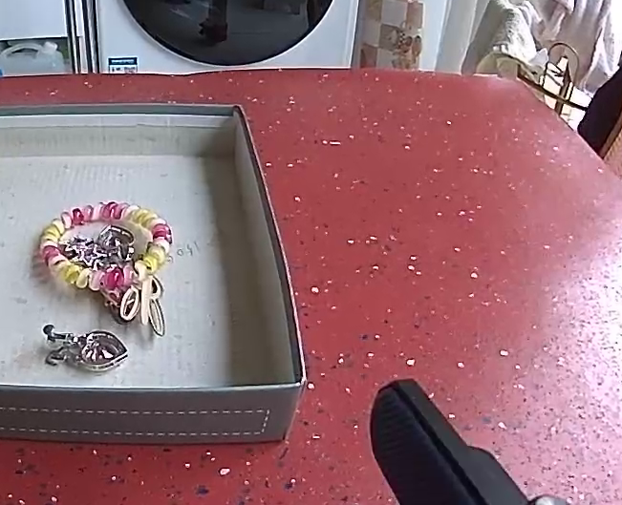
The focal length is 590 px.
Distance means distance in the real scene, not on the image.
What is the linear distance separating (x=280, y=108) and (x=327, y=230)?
14.9cm

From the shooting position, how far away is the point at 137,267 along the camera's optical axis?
9.85 inches

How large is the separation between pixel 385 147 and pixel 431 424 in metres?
0.333

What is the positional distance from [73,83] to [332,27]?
992 mm

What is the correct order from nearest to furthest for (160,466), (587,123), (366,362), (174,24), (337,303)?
(160,466)
(366,362)
(337,303)
(587,123)
(174,24)

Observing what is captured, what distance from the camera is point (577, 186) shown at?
0.414 m

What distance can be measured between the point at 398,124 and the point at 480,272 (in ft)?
0.539

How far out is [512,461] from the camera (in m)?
0.231

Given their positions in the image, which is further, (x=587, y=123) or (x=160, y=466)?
(x=587, y=123)

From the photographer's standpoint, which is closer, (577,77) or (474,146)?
(474,146)

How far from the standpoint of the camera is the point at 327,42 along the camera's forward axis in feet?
4.378

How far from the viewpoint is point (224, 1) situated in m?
1.195

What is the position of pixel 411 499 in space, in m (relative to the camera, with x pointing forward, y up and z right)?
(0.098, -0.043, 0.020)

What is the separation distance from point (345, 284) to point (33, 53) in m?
1.196

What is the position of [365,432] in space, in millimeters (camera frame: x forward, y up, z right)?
(231, -72, 25)

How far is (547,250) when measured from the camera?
0.348 meters

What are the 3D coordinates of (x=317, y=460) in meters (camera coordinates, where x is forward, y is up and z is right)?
(0.218, -0.079, 0.006)

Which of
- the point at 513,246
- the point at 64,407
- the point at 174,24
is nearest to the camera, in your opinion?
the point at 64,407

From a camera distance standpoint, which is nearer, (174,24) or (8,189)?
(8,189)

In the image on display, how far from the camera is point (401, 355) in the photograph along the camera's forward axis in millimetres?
267

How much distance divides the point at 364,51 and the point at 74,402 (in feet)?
4.511

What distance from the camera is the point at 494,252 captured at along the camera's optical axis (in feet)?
1.107

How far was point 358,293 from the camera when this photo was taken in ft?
0.964
